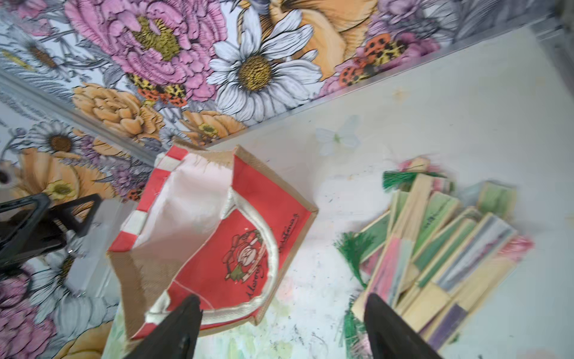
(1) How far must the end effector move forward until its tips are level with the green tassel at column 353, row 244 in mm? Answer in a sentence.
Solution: I'd say 211 millimetres.
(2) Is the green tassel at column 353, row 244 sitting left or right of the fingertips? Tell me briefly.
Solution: Looks like right.
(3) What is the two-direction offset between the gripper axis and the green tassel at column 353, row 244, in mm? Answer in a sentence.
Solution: Move 123 millimetres to the right and 156 millimetres down.
